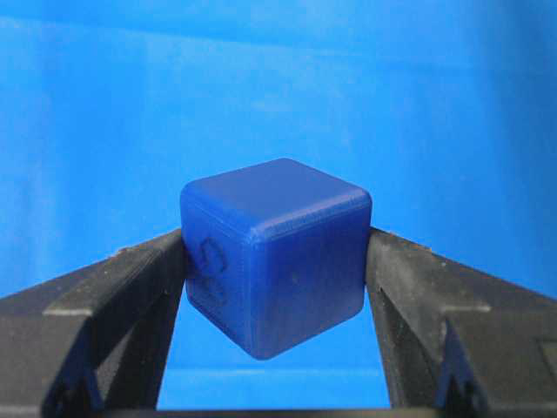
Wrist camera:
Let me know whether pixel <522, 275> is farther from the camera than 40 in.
No
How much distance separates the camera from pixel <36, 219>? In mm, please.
About 402 mm
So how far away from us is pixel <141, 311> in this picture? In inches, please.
About 4.6 in
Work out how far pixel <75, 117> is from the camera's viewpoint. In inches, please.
About 17.3 in
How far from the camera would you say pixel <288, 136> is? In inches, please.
About 18.3 in
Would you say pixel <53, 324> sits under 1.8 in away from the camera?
No
